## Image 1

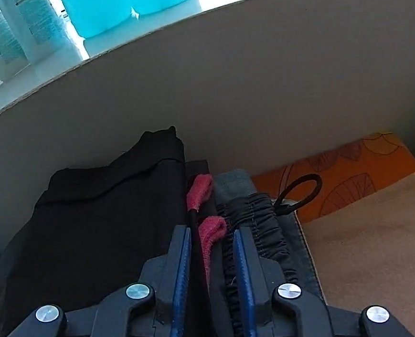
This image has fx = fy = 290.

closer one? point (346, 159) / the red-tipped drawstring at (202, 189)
The red-tipped drawstring at (202, 189)
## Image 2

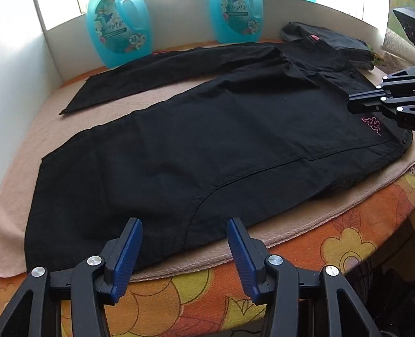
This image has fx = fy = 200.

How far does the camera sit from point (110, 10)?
34 centimeters
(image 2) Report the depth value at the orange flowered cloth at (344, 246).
13 centimeters
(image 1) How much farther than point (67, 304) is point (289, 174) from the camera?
14 centimeters
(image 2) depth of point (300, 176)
17 centimeters
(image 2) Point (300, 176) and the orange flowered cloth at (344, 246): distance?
8 centimeters
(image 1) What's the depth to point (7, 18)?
27 centimeters
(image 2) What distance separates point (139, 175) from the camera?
18 centimeters
